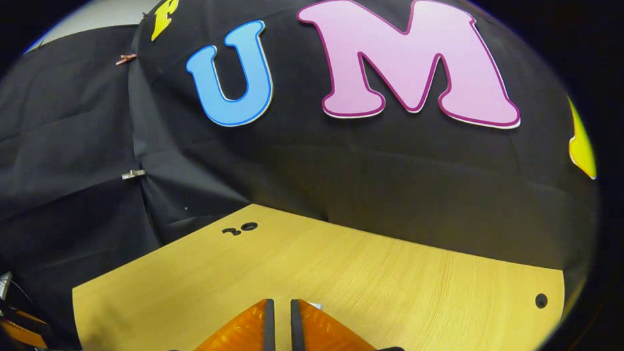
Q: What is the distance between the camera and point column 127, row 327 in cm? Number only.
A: 18.7
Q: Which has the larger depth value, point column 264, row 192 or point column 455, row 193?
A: point column 264, row 192
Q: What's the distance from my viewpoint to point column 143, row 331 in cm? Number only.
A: 19.4
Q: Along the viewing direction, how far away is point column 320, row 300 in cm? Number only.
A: 30.8
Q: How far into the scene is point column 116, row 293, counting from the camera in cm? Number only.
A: 27.6
